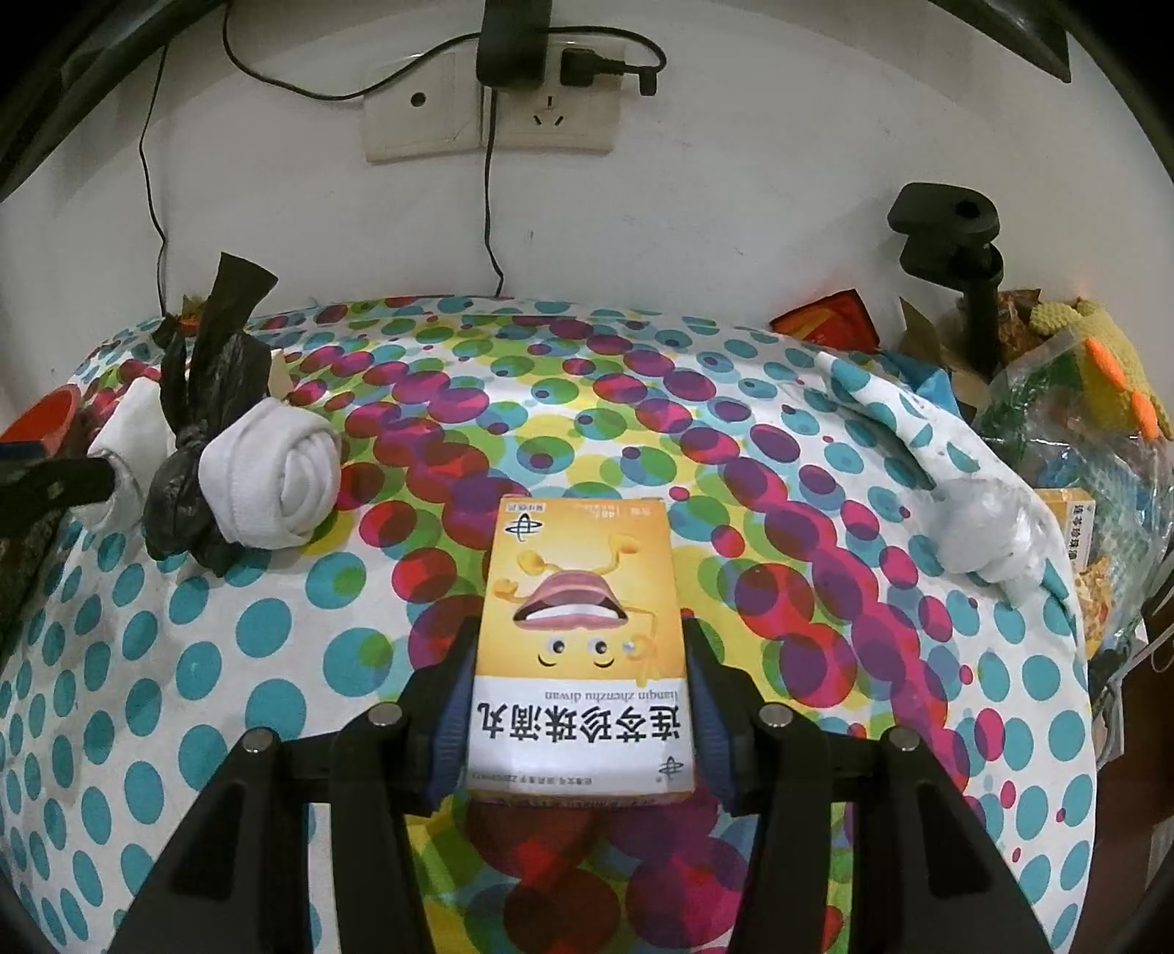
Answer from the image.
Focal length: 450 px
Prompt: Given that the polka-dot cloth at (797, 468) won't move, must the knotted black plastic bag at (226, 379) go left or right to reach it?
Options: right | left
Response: right

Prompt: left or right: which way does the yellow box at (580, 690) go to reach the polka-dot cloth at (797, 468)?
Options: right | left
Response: right

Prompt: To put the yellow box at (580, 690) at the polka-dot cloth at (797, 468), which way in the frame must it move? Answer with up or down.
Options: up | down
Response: up

